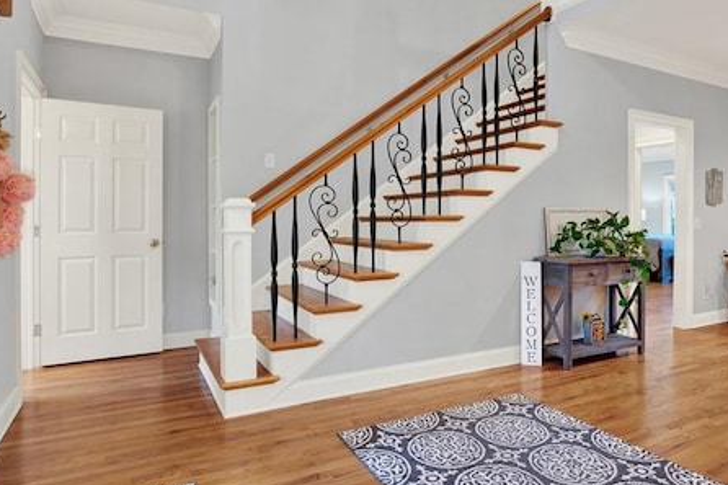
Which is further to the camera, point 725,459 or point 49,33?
point 49,33

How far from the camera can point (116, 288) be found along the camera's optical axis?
14.5 ft

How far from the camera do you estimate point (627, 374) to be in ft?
11.4

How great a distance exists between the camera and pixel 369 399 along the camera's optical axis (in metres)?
3.18

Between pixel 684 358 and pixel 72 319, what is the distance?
488 centimetres

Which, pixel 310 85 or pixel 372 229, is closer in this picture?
pixel 372 229

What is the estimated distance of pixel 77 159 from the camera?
4.27 metres

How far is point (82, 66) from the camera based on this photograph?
4.40 meters

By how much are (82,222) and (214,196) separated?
3.31ft

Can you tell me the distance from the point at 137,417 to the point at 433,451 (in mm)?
1727

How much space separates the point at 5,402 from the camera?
3.00 m

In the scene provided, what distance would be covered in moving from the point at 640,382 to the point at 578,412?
80 cm

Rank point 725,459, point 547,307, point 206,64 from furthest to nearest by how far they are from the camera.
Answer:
1. point 206,64
2. point 547,307
3. point 725,459

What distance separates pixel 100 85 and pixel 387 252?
2940 mm

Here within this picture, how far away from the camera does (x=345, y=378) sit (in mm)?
3261

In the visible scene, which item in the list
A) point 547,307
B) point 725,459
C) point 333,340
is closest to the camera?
point 725,459

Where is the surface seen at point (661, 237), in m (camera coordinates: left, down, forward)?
(-5.81, -0.09, 9.18)

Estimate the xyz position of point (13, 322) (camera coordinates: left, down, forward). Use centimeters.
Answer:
(199, 45, 320)

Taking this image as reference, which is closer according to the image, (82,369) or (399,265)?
(399,265)

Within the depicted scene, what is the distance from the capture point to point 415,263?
11.2 ft

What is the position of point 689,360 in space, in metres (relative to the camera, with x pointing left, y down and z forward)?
(-2.60, 0.94, 3.78)

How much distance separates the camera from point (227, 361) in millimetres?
3002

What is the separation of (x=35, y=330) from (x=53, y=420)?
138 centimetres
